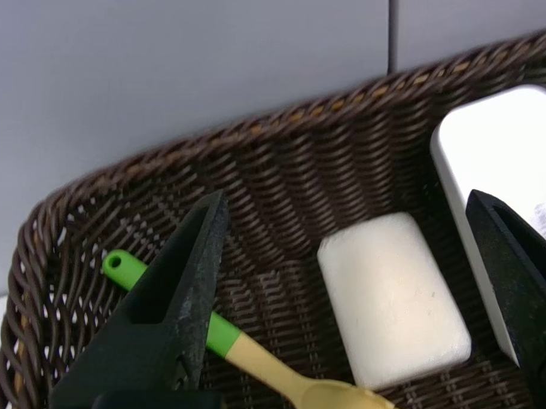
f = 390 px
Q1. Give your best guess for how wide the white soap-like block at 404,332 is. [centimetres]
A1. 6.3 centimetres

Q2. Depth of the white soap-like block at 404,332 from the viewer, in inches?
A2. 7.7 inches

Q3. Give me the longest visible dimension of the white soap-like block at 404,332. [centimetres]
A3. 9.0 centimetres

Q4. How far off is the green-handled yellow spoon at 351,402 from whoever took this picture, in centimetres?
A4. 18.6 centimetres

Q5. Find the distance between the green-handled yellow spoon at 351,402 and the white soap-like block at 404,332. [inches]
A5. 1.7 inches

